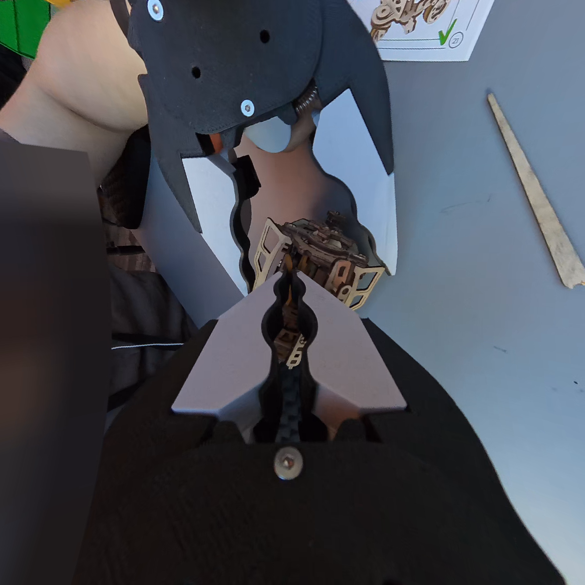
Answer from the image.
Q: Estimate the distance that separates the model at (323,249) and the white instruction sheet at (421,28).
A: 5.3 in
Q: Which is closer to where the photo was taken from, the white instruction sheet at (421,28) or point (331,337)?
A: point (331,337)
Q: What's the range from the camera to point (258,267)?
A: 6.4 in
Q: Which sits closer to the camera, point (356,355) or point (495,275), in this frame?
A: point (356,355)
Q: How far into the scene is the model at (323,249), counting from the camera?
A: 5.5 in
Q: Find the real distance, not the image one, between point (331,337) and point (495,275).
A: 4.6 in
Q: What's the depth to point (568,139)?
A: 4.5 in
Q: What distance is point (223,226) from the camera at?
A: 5.6 in
